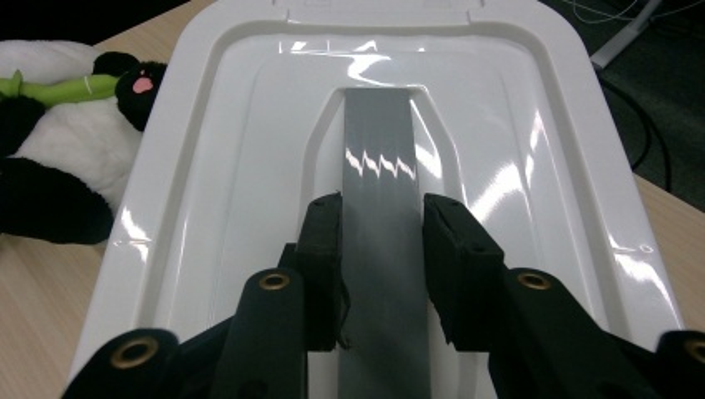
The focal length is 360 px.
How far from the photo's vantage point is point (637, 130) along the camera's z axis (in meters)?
1.327

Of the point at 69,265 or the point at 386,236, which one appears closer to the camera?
the point at 386,236

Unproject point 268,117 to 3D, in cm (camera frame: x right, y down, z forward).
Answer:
(-4.0, -3.9, 17.4)

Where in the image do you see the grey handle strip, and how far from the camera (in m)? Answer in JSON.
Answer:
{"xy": [378, 167], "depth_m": 0.127}

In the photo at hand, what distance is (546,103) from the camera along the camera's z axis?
0.174 metres

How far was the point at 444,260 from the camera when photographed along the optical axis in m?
0.084

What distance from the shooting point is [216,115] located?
175 millimetres

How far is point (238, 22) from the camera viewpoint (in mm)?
191

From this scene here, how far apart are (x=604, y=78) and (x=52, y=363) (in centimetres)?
183.9

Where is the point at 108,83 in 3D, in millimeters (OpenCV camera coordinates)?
(-182, -86, 268)

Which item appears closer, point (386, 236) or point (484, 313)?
point (484, 313)

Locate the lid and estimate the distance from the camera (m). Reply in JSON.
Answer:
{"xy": [207, 167], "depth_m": 0.164}

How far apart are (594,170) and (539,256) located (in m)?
0.042

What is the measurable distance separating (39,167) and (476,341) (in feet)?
0.903

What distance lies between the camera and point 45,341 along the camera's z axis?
0.275 meters

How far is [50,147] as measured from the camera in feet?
0.786

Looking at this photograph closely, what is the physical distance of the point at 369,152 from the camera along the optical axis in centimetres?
13.3

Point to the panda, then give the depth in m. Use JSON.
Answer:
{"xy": [57, 142], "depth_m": 0.242}

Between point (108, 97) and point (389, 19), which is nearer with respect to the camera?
point (389, 19)

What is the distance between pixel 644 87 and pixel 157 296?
188.9cm
